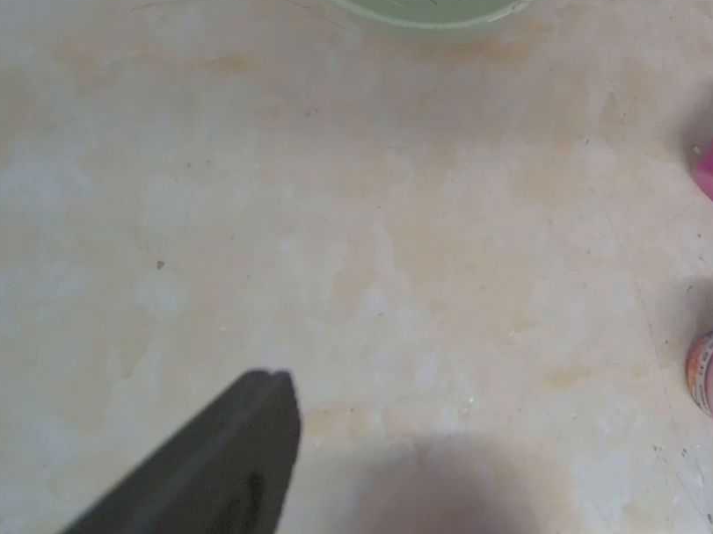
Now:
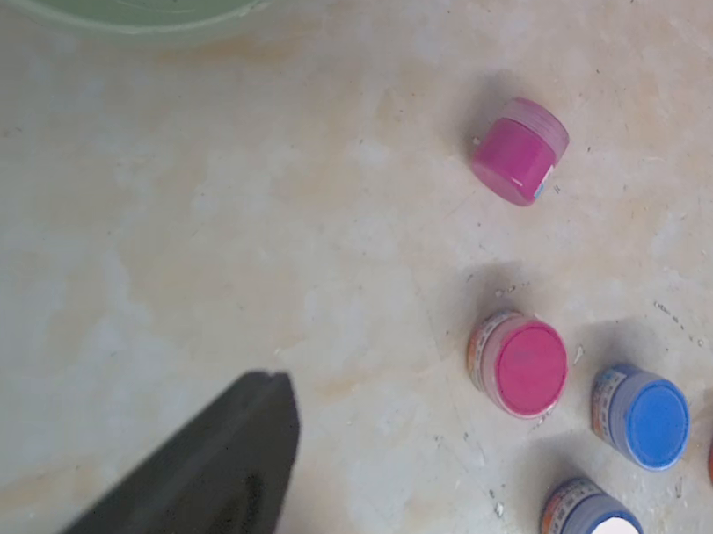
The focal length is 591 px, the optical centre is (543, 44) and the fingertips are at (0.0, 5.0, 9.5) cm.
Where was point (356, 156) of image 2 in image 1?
[582, 156]
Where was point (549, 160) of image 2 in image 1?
out of view
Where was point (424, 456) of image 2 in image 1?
[642, 463]
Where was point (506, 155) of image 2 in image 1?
out of view
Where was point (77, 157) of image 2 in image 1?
[357, 138]
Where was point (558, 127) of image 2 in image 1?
out of view
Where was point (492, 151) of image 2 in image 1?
out of view
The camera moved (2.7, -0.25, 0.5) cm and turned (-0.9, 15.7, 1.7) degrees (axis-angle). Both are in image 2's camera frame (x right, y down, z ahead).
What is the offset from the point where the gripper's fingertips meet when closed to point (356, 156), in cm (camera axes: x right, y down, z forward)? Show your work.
Same point in image 1: (582, 156)
Lens distortion: small
Without the rotation = (582, 156) rotated by (0.9, -15.7, -1.7) degrees = (422, 150)
Disparity in x = 422 − 356 = 66 px
Pixels from centre = 422 − 543 = -121 px
Depth = (focal length × move right − pixels from centre × move ahead) ÷ disparity = (591 × 2.7 − (-121) × 0.5) ÷ 66 = (1595.7 − (-60.5)) ÷ 66 = 1656.2 ÷ 66 = 25.1 cm
Right of the camera ≈ -8.0 cm
Down from the camera ≈ 4.5 cm
From the fingertips = (right, down, depth) − fingertips = (-8.0, 4.5, 25.1) − (0.0, 5.0, 9.5) = (-8.0, -0.5, 15.6) cm
Would the fingertips close on that exact spot? no
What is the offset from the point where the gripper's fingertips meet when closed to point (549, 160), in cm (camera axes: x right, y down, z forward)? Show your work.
Same point in image 1: out of view, so can't triangulate
Depth by eye ≈ 25.7 cm
Right of the camera ≈ 0.3 cm
Down from the camera ≈ 4.7 cm
From the fingertips = (right, down, depth) − fingertips = (0.3, 4.7, 25.7) − (0.0, 5.0, 9.5) = (0.3, -0.3, 16.2) cm
Would the fingertips close on that exact spot? no
